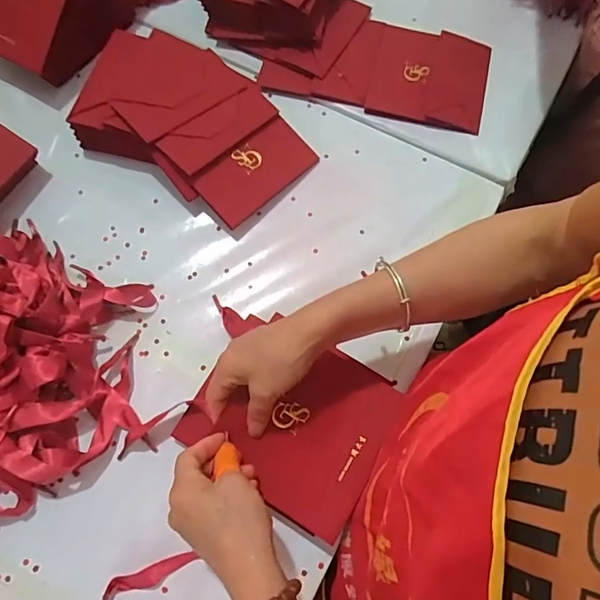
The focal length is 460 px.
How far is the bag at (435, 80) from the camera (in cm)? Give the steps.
Endpoints: (374, 64), (486, 87)
Actual span ~ 14.2 cm
Span in the image = sqrt((486 - 374)**2 + (87 - 64)**2) = 114 px
Distance = focal length * actual span / span in the image = 460 * 14.2 / 114 = 57.3 cm
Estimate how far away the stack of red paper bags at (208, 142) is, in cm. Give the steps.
Endpoints: (97, 58), (304, 174)
Actual span ~ 26.3 cm
Span in the image = sqrt((304 - 97)**2 + (174 - 58)**2) = 237 px
Distance = focal length * actual span / span in the image = 460 * 26.3 / 237 = 51.0 cm
